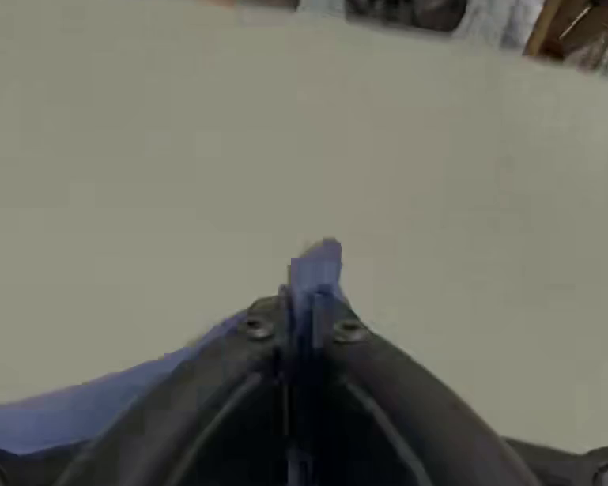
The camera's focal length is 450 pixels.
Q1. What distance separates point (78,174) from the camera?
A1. 395 millimeters

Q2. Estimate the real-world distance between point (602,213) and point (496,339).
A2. 235 millimeters

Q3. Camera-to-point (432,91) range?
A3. 567 millimeters

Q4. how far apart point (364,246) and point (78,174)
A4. 275 millimeters

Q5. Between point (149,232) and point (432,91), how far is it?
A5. 412 millimeters

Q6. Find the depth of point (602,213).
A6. 451 millimeters

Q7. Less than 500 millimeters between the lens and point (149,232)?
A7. yes

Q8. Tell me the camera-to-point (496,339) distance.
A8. 348 millimeters

